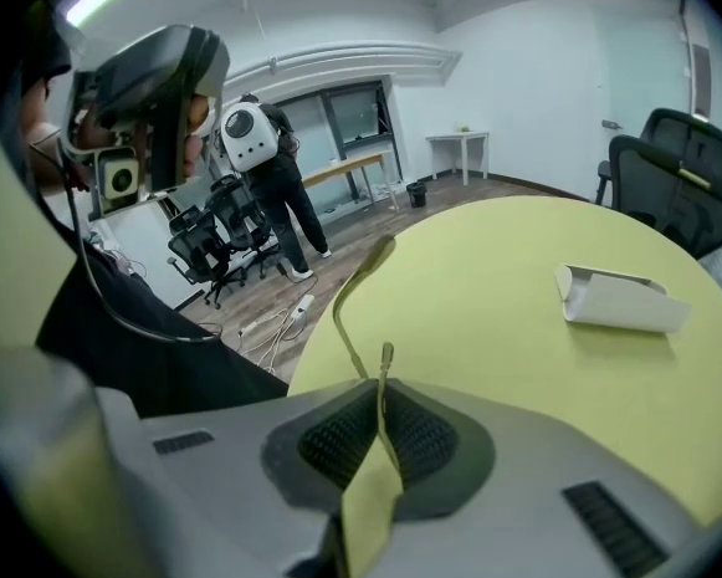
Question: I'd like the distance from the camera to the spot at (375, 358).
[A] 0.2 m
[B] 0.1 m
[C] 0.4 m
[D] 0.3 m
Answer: A

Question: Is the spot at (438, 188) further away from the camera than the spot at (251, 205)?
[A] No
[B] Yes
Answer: B

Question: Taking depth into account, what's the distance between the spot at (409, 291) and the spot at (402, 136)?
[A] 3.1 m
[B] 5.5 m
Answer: A

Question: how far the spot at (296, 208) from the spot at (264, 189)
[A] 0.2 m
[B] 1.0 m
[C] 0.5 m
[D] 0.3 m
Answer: D

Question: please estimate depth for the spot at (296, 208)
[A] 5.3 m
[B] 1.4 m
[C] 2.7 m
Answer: B

